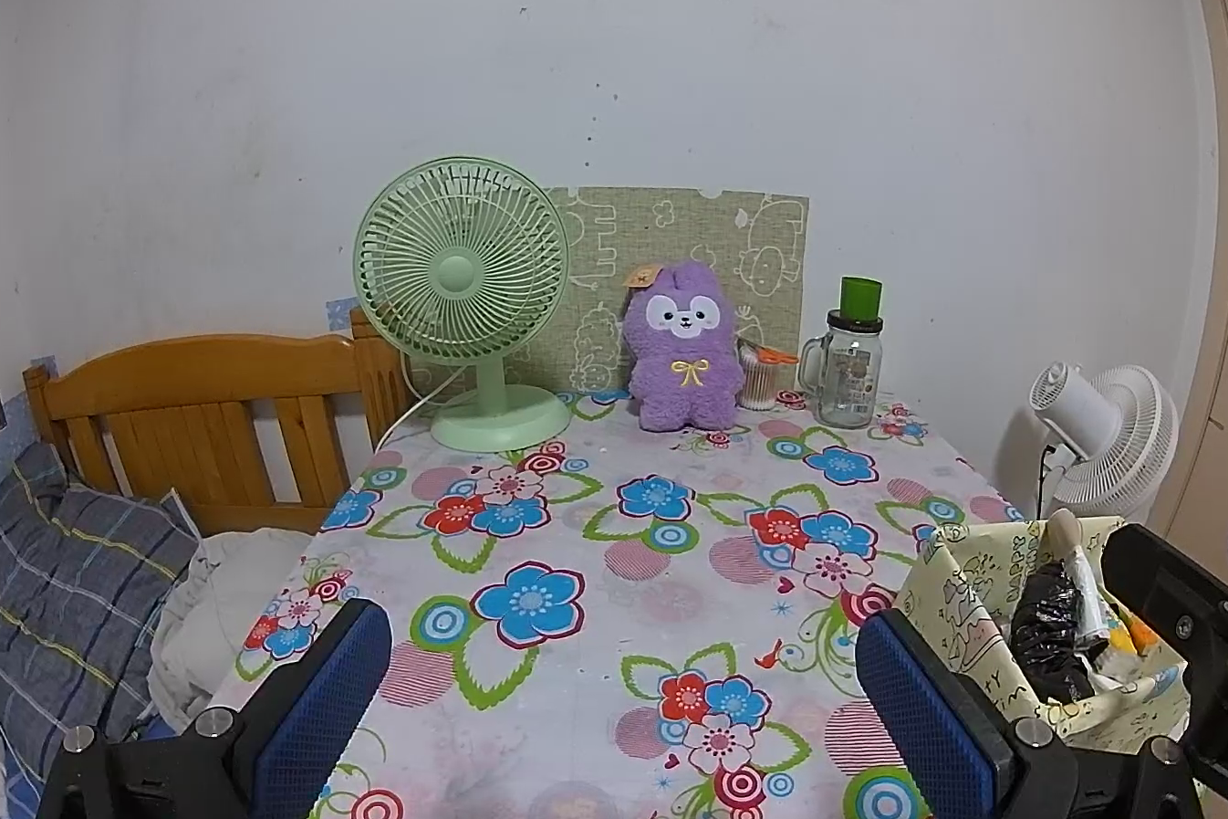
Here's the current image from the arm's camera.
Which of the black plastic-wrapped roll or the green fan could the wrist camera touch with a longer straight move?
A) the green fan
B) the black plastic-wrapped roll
A
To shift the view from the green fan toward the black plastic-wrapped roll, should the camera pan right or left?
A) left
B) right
B
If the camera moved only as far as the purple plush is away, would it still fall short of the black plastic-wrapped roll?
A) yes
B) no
B
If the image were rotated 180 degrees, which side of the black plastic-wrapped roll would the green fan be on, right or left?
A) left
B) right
B
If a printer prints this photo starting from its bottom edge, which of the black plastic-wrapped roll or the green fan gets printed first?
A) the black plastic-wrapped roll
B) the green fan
A
